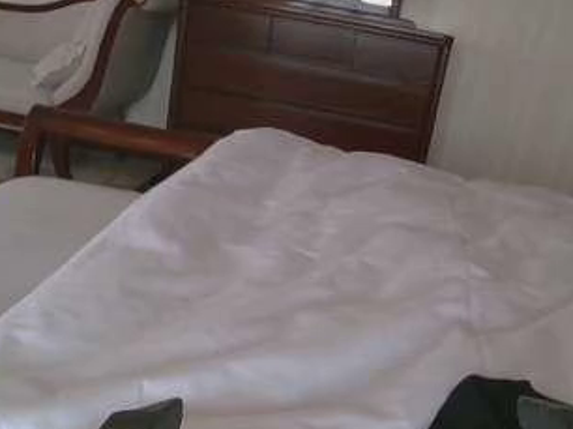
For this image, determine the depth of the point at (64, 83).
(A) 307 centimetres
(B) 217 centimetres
A
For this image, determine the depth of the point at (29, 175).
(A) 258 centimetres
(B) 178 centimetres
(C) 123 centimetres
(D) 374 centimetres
B
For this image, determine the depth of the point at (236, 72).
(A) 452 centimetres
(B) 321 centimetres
B
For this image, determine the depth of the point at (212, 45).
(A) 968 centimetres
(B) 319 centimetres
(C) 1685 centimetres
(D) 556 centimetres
B
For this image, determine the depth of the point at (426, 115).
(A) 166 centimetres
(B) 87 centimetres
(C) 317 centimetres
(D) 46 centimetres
C
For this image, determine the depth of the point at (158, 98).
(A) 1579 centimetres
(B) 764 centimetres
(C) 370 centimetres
C
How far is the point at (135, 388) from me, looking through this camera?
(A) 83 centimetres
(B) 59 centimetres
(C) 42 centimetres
B
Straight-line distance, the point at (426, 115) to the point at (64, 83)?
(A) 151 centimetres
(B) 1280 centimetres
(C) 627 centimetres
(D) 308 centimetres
A
